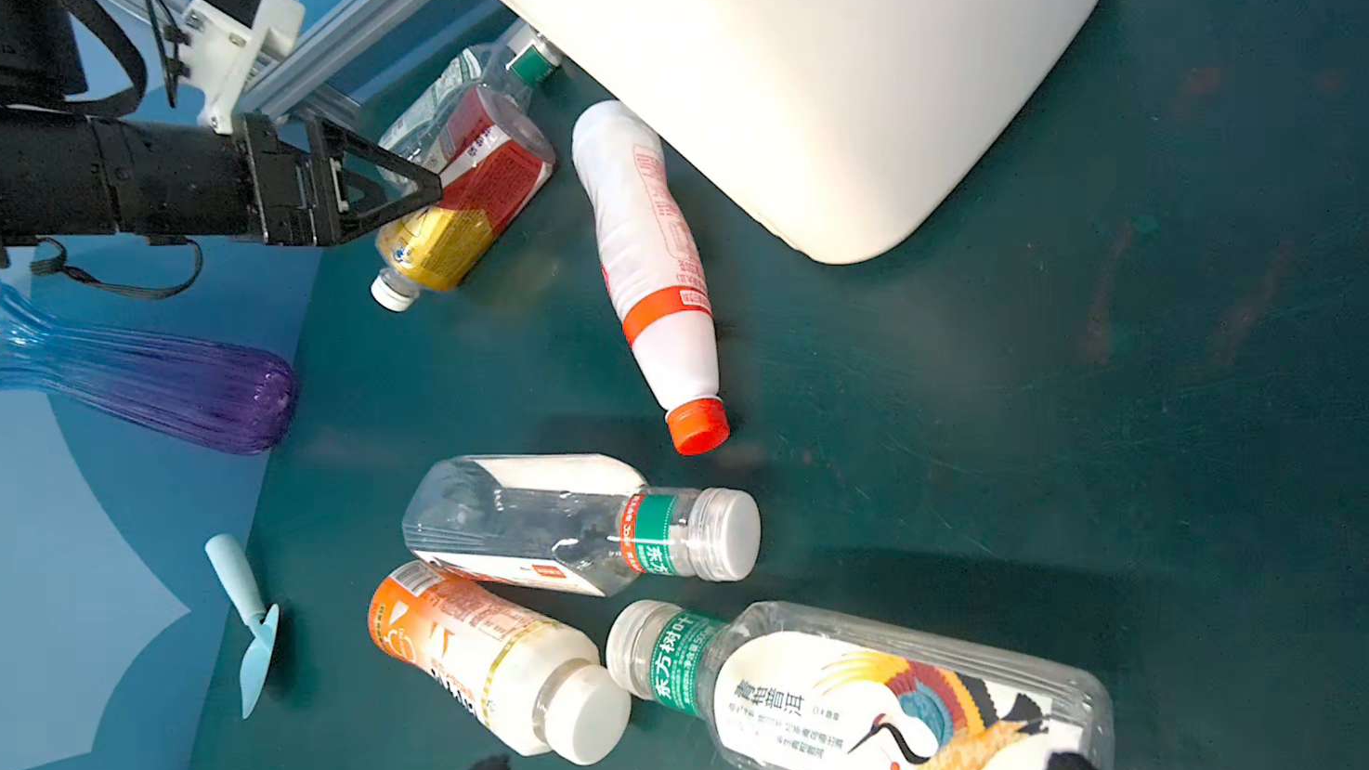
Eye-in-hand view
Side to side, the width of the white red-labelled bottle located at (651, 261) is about 2.1 inches.
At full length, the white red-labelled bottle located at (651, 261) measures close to 8.1 inches.
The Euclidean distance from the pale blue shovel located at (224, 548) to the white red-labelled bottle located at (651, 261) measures 22.5 inches.
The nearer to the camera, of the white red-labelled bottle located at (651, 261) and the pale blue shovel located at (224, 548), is the white red-labelled bottle.
